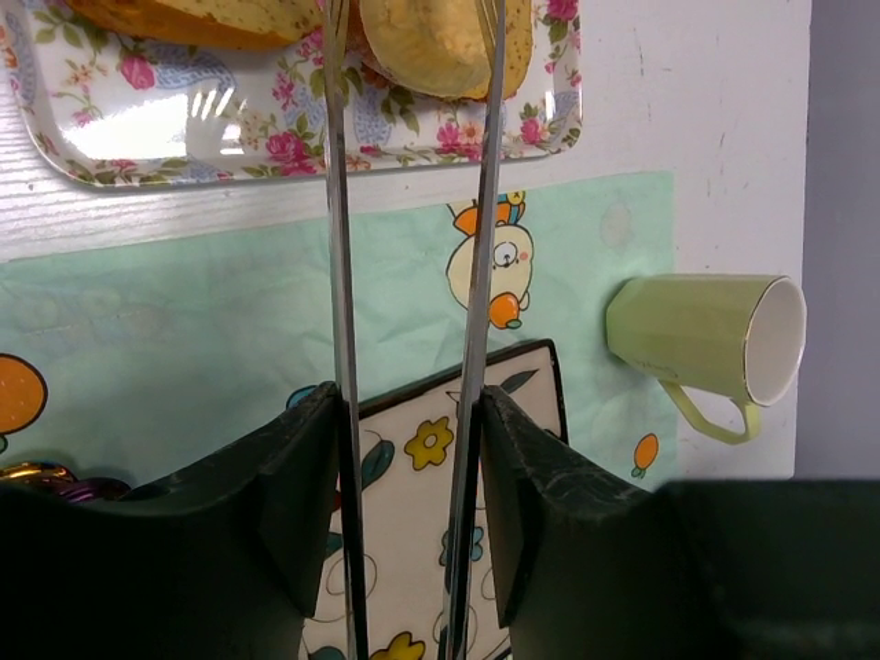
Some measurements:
When the floral tray at (124, 110) is dragged toward the photo's centre, which side of it trails, left or right?
(1) right
(2) left
Answer: (2) left
Poking the floral tray at (124, 110) so it moves toward the image's vertical centre line: left or right side?
(1) right
(2) left
Answer: (2) left
